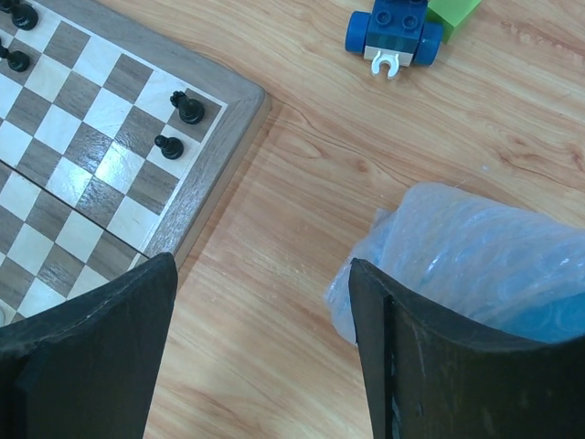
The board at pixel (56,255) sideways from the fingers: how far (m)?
left by 0.157 metres
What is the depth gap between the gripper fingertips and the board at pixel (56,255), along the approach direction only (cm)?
8.0 centimetres
